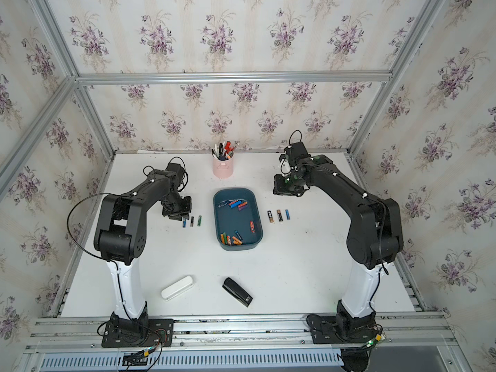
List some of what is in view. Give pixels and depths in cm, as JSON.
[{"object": "black stapler", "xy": [240, 296], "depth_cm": 78.5}, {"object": "pink pen holder cup", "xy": [222, 170], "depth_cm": 109.6}, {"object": "aluminium front rail", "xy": [428, 331], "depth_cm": 75.5}, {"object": "white oblong case", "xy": [169, 291], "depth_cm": 79.3}]
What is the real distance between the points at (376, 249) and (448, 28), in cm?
74.4
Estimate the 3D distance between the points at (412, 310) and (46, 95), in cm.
136.1
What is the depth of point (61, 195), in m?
0.91
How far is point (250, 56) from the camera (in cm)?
93.5
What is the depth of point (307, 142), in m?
1.25
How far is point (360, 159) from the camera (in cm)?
123.0
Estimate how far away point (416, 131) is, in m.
0.88
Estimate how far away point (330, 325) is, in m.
0.75
